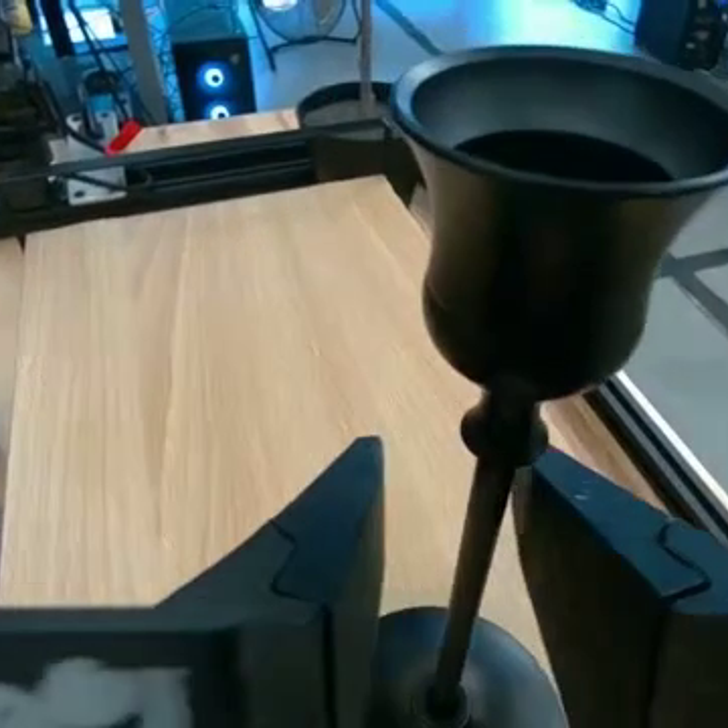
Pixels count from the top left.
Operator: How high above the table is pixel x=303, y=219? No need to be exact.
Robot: Approximately 0 cm
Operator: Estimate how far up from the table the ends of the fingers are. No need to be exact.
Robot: Approximately 10 cm
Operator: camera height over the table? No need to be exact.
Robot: Approximately 19 cm
